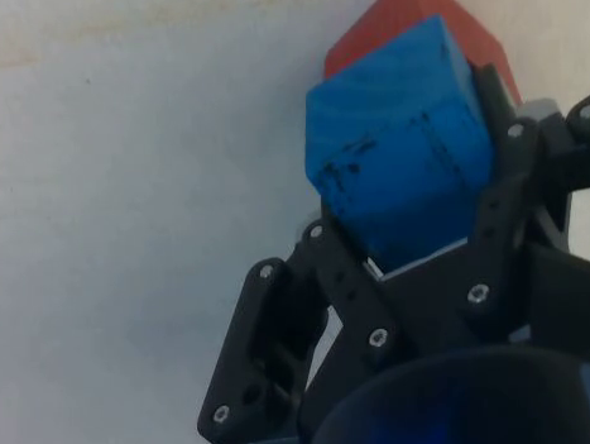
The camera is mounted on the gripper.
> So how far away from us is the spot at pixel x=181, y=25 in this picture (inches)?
11.8 inches.
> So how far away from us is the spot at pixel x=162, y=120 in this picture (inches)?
12.9 inches.
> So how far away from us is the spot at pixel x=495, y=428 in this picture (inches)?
4.2 inches.
